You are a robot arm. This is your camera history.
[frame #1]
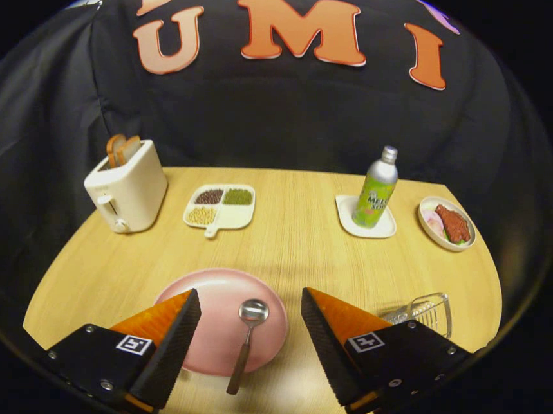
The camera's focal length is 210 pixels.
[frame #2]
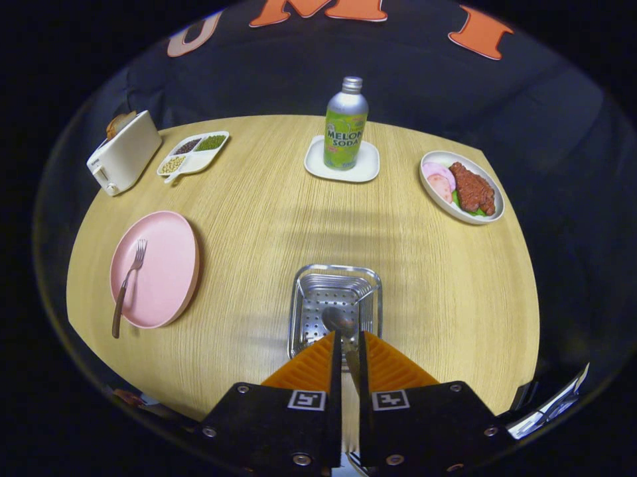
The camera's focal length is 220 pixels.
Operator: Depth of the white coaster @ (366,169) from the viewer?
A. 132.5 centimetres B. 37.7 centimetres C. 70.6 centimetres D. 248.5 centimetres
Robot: B
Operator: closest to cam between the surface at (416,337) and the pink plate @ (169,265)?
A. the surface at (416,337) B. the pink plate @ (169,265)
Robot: A
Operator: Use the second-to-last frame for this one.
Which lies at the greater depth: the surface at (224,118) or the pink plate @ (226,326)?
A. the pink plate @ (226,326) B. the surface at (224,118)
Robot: B
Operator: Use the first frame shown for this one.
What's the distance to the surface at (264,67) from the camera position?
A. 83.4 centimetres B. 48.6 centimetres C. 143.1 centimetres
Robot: B
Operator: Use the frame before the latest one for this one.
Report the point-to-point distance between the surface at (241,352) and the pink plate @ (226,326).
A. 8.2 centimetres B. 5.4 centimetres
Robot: B
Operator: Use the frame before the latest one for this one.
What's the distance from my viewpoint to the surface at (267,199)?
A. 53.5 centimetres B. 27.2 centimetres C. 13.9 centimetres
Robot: A
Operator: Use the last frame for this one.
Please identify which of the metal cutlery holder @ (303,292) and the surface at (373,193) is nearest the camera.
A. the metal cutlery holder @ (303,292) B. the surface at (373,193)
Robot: A
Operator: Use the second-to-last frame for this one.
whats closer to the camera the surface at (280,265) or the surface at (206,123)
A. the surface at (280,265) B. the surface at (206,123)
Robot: A
